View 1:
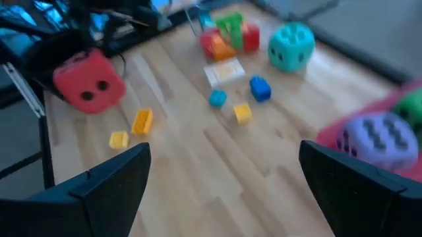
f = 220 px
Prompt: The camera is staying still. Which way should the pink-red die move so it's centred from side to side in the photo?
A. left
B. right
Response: B.

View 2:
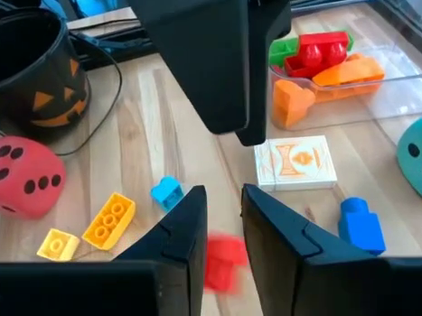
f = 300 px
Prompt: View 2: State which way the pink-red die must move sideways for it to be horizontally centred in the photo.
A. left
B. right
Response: B.

